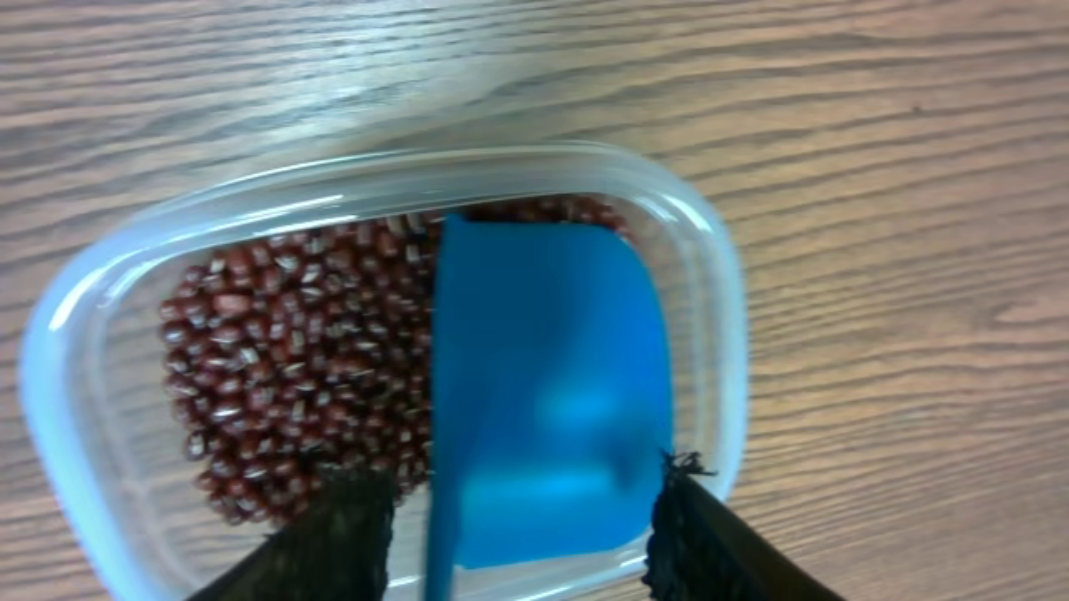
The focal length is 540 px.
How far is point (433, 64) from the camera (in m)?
0.17
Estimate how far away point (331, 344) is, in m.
0.15
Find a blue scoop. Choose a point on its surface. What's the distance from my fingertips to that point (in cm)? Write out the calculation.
Where the fingertips would meet: pixel (528, 496), depth ≈ 9.5 cm
Blue scoop: pixel (552, 383), depth ≈ 12.1 cm
Forward = object depth - fingertip depth = 12.1 - 9.5 = 2.6 cm
Right of the fingertips ≈ 0.5 cm
Down from the fingertips ≈ -1.6 cm
Distance = sqrt(forward^2 + right^2 + down^2) = sqrt(2.6^2 + 0.5^2 + (-1.6)^2) = 3.1 cm
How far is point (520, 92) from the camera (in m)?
0.18
